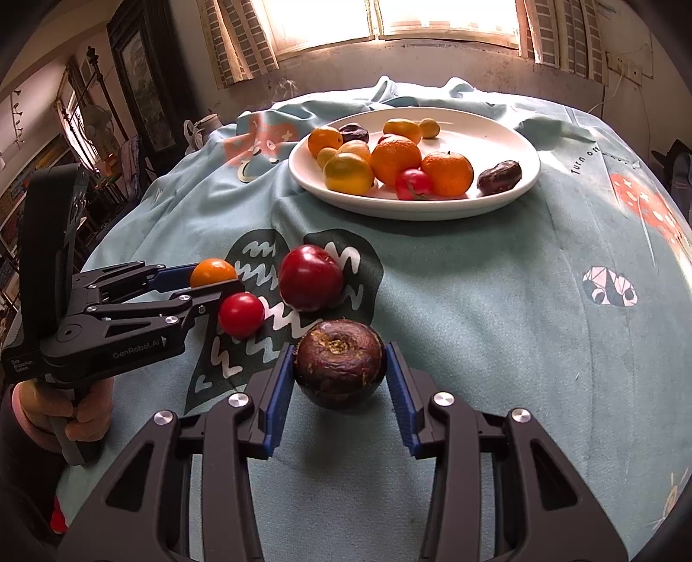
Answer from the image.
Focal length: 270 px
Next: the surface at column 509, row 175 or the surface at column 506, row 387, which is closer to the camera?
the surface at column 506, row 387
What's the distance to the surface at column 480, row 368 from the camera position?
112 mm
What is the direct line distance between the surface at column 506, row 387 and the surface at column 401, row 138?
198 mm
